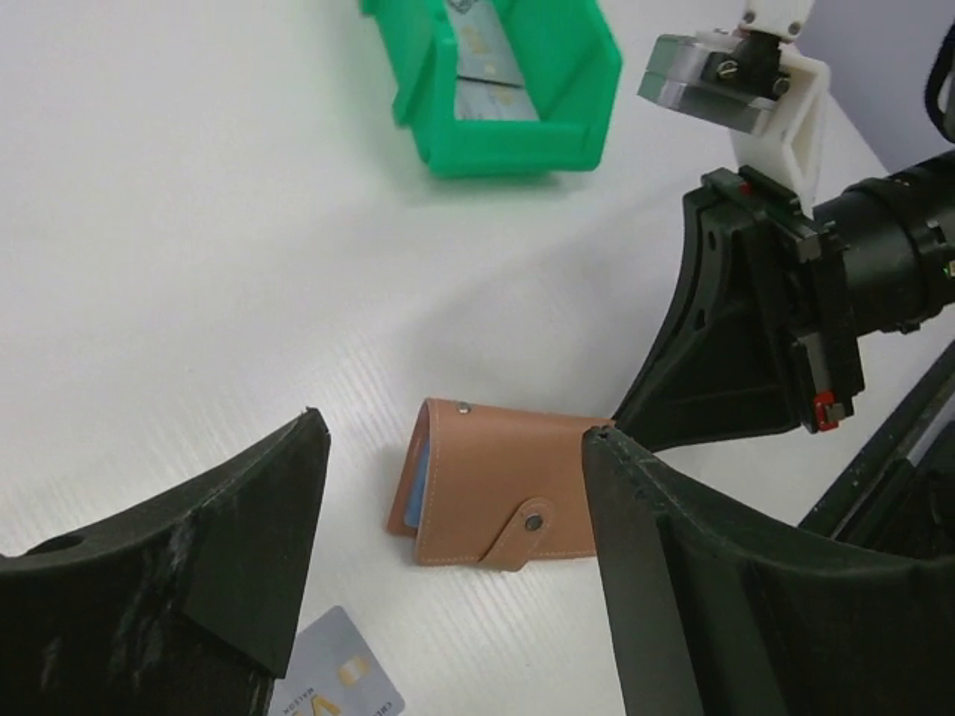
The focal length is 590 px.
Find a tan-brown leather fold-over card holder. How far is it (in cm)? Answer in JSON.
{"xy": [493, 495], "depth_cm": 25.8}
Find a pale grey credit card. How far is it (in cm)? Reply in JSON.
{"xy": [336, 677], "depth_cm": 24.5}
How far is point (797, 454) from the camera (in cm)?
40.4
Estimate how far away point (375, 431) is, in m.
0.29
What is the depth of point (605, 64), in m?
0.35
